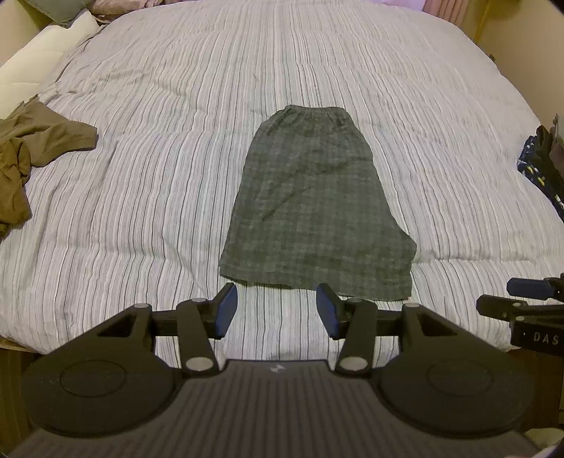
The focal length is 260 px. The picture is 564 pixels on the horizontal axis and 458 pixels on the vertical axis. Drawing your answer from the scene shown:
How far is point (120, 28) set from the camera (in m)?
0.774

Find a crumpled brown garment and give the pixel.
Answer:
(31, 148)

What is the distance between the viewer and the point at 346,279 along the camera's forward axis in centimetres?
35.4

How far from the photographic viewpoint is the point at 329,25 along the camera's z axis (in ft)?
2.393

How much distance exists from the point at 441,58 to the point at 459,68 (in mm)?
79

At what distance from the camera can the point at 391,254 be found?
36.2cm

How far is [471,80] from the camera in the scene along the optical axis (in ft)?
2.100

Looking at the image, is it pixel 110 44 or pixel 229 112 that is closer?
pixel 229 112

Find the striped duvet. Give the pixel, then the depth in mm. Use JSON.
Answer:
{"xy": [158, 140], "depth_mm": 465}

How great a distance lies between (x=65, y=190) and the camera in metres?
0.394

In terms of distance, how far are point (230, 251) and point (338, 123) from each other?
32.2cm

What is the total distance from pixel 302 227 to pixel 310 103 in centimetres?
31.1

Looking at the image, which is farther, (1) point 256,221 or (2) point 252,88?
(2) point 252,88

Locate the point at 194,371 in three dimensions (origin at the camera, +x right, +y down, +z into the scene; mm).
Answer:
(-22, 38, 57)

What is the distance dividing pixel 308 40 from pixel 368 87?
0.940ft

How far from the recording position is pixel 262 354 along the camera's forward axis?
30.5cm

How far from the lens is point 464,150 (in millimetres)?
490

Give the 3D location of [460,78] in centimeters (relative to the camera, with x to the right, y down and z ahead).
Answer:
(62.4, -50.6, 63.3)

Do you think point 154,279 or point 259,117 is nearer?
point 154,279
